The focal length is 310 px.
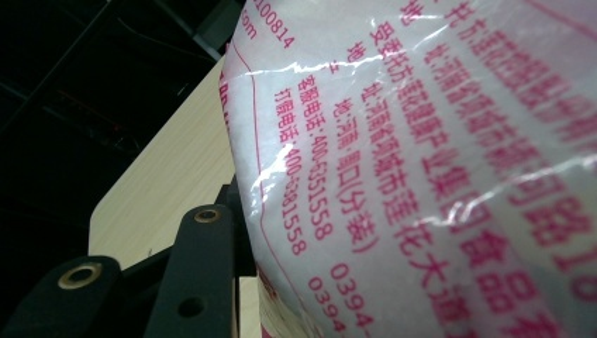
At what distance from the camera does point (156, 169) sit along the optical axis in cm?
41.4

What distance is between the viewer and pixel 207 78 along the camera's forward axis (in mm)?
466

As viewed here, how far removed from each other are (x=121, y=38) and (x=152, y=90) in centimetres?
25.7

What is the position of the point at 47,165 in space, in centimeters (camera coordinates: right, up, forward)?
(-100.7, 1.5, 121.4)

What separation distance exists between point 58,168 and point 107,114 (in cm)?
36.3

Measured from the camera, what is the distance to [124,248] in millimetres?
363

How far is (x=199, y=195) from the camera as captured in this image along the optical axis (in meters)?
0.321

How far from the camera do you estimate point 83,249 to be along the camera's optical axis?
1244 millimetres

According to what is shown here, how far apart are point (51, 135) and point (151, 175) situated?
3.859 ft

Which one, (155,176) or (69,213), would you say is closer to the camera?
(155,176)

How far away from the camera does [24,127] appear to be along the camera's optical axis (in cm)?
118.6

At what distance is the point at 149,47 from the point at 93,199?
0.726 metres

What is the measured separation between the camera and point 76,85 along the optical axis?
133.4 centimetres

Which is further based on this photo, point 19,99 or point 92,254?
point 19,99

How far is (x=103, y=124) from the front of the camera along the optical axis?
1500 mm

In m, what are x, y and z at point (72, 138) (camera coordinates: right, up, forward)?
(-0.969, 0.131, 1.300)

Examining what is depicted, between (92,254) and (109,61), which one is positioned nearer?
(92,254)

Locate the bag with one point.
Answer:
(424, 175)
